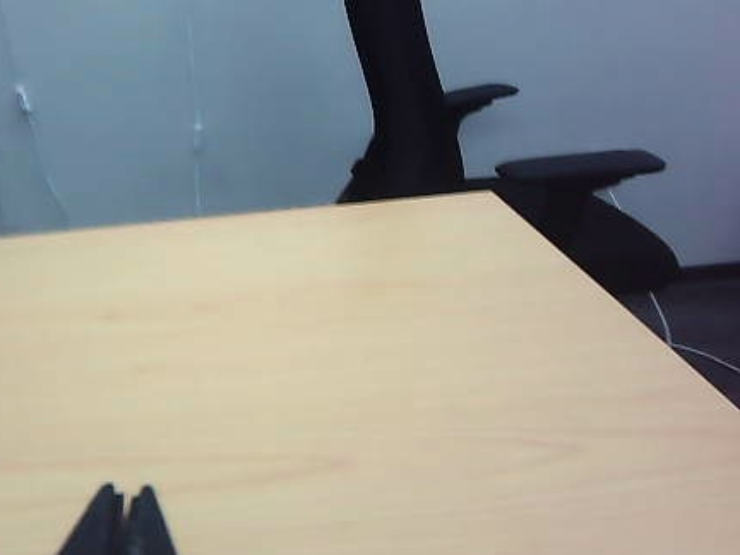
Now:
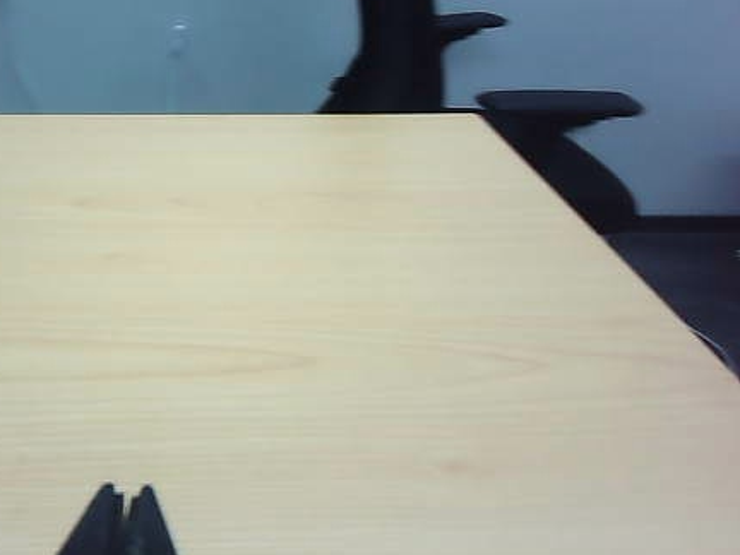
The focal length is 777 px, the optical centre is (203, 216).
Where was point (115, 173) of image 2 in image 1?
[139, 284]
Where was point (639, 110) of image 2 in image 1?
[663, 166]
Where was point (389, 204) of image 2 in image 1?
[410, 291]
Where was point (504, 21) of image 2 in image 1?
[515, 90]
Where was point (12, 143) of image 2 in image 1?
[39, 262]
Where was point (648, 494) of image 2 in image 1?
out of view
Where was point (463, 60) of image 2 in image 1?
[481, 130]
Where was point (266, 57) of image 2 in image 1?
[285, 147]
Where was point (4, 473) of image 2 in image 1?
out of view
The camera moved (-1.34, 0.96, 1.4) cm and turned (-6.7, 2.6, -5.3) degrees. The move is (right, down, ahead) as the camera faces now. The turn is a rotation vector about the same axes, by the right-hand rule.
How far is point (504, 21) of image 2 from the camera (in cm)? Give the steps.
Match in image 1: (515, 90)
Lens distortion: small
Without the rotation = (515, 90) rotated by (6.7, -2.6, 5.3) degrees = (496, 26)
Parallax in x = 496 − 504 = -8 px, too small to triangulate
Depth by eye ≈ 195.8 cm
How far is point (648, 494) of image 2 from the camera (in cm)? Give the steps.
Match in image 1: out of view, so can't triangulate
Depth by eye ≈ 32.4 cm
